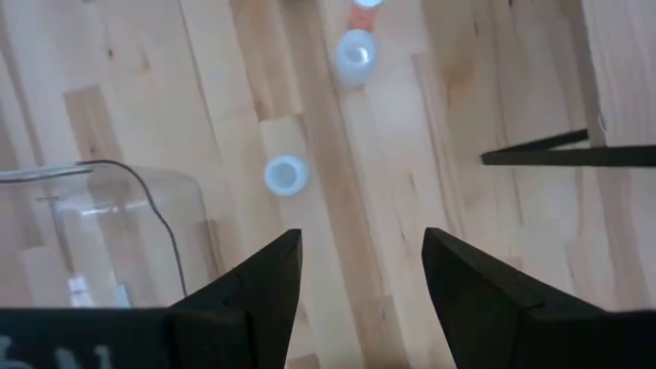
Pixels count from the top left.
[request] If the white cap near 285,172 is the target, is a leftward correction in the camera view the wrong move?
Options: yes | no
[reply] no
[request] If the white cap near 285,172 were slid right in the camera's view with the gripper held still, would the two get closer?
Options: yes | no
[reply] yes
